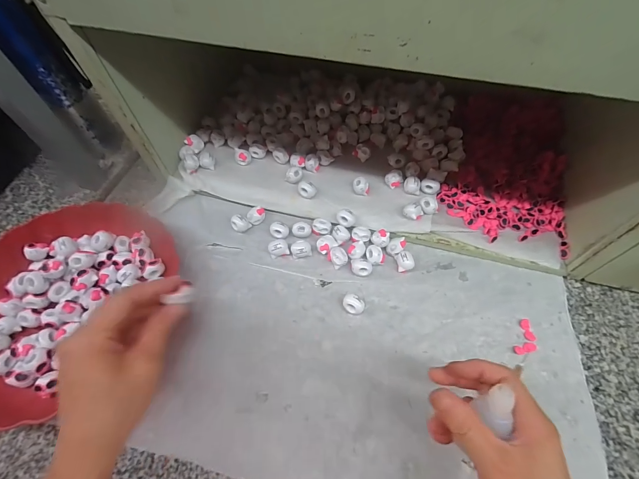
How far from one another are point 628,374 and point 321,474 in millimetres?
339

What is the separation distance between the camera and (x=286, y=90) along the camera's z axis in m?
0.541

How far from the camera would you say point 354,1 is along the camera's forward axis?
228 millimetres

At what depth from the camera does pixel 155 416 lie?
1.032ft

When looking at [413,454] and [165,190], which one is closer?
[413,454]

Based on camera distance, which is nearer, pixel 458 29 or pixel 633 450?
pixel 458 29

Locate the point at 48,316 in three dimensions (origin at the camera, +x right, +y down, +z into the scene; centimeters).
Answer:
(-30.5, 8.6, 35.3)

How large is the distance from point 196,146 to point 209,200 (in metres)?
0.093

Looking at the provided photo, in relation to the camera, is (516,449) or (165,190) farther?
(165,190)

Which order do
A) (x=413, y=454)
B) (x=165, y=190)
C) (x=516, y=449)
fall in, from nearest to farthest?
(x=516, y=449) < (x=413, y=454) < (x=165, y=190)

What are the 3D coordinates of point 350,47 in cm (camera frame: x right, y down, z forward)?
(2.3, -14.4, 23.3)

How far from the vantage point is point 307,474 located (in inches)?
11.49

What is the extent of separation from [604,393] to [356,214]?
0.329m

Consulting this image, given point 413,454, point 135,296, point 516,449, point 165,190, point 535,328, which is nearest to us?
point 516,449

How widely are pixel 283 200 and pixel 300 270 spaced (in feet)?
0.346

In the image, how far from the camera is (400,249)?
1.301 feet

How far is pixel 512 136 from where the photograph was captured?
0.480 meters

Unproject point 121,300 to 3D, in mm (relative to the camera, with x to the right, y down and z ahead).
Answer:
(-144, 44, 227)

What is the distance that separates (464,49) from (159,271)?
387 mm

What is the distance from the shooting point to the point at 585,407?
31.0 cm

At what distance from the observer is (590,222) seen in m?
0.358

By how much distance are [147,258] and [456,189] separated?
0.418 m

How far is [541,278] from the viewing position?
0.390 metres
